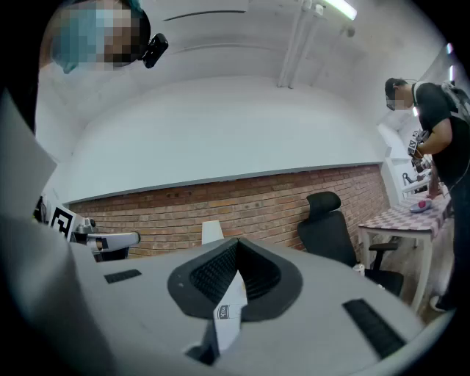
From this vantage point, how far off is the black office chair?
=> Approximately 68.8 cm
